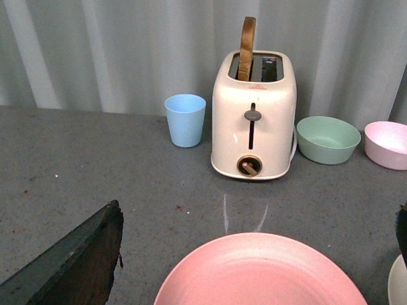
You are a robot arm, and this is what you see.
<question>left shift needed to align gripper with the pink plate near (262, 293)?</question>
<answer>no</answer>
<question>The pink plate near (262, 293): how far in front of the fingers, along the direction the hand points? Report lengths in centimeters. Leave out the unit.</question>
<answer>17.1</answer>
